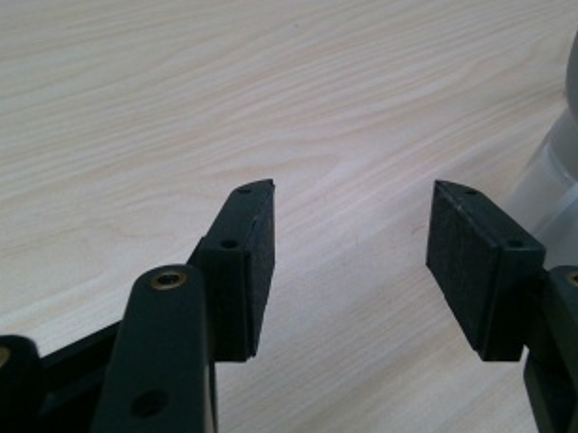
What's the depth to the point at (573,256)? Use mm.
About 110 mm.
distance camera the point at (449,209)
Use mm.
About 98 mm.
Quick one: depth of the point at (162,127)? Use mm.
About 235 mm.
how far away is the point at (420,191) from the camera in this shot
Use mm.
About 212 mm.
